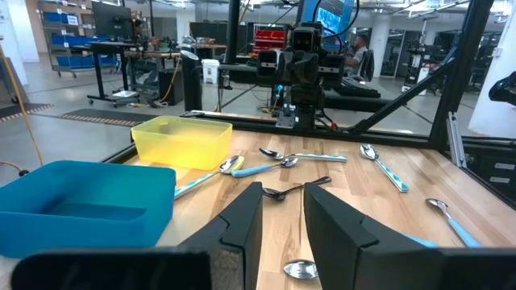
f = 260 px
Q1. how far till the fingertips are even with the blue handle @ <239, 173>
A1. 0.352 m

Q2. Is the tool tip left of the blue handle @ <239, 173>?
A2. no

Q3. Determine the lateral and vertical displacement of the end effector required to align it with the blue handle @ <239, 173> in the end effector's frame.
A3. left: 0.052 m, down: 0.160 m

